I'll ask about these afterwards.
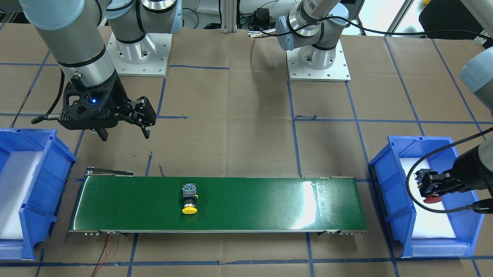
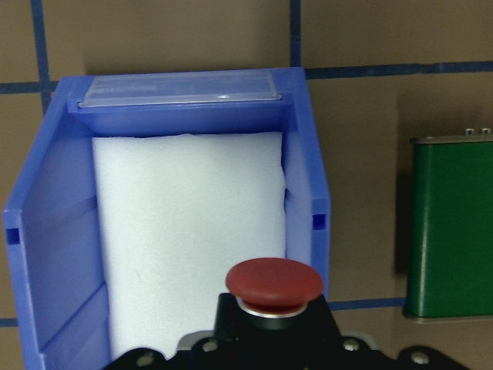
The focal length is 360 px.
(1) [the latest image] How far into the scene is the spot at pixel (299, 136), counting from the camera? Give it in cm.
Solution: 25.3
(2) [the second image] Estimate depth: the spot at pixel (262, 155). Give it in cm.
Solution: 32.3
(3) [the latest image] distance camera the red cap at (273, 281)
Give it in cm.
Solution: 14.8
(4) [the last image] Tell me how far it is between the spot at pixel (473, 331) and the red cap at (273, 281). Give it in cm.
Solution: 36.5
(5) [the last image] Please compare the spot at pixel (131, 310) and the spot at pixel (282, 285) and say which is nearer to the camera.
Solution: spot at pixel (282, 285)
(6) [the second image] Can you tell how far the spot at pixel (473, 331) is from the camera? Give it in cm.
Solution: 39.4
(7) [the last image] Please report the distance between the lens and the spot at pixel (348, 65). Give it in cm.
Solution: 34.4
